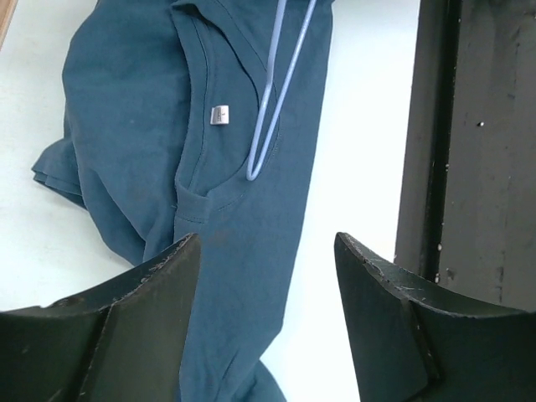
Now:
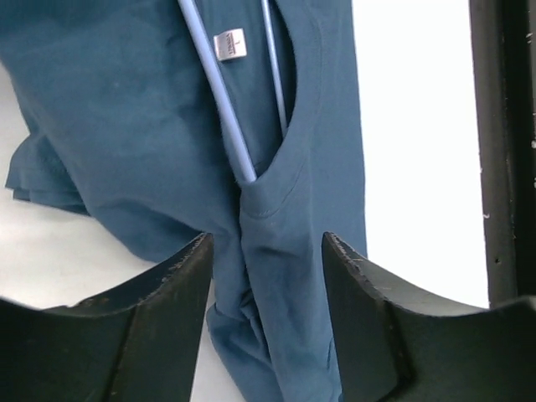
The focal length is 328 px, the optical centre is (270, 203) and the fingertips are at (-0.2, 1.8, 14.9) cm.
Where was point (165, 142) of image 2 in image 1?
[145, 167]
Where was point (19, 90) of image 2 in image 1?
[67, 108]
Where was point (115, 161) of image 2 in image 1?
[112, 170]
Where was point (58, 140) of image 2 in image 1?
[78, 145]
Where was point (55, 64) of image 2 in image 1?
[96, 99]
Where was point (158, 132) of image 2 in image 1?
[145, 160]
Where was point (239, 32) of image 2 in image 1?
[226, 107]
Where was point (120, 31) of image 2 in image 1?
[147, 89]
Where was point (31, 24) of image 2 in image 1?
[93, 72]
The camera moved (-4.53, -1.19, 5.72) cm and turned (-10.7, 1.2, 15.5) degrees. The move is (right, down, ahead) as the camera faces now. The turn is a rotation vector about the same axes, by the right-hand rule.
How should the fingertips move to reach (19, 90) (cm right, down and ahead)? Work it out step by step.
Same point in image 1: (67, 108)
Lens distortion: small, but the point shifts too little to triangulate reliably
Estimated depth ≈ 16.0 cm
Right of the camera ≈ -12.4 cm
Down from the camera ≈ -5.6 cm
From the fingertips = (right, down, depth) − fingertips = (-12.4, -5.6, 16.0) − (-0.2, 1.8, 14.9) = (-12.2, -7.4, 1.1) cm
Between the fingers? no
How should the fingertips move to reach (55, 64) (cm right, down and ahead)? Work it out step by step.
Same point in image 1: (96, 99)
Lens distortion: small, but the point shifts too little to triangulate reliably
Estimated depth ≈ 15.4 cm
Right of the camera = (x − centre x) × depth ÷ focal length = (55 − 270) × 15.4 ÷ 328 = -10.1 cm
Down from the camera = (y − centre y) × depth ÷ focal length = (64 − 203) × 15.4 ÷ 328 = -6.5 cm
From the fingertips = (right, down, depth) − fingertips = (-10.1, -6.5, 15.4) − (-0.2, 1.8, 14.9) = (-9.9, -8.3, 0.5) cm
Between the fingers? no
